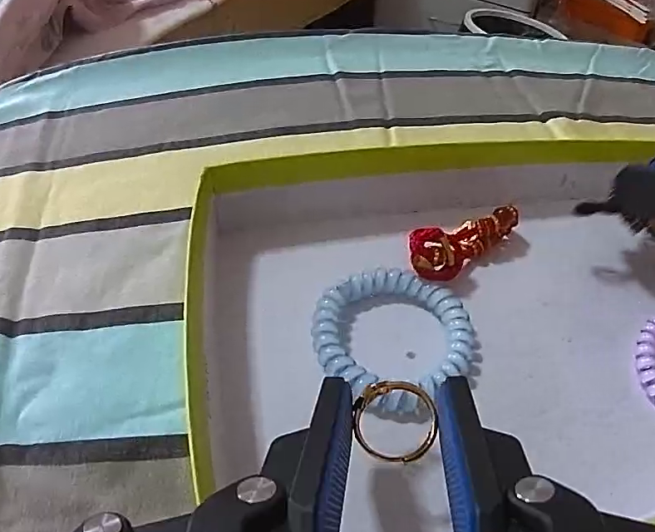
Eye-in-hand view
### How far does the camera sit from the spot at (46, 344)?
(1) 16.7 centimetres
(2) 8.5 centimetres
1

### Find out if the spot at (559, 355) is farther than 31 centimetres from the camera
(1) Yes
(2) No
2

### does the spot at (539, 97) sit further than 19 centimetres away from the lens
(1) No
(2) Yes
2

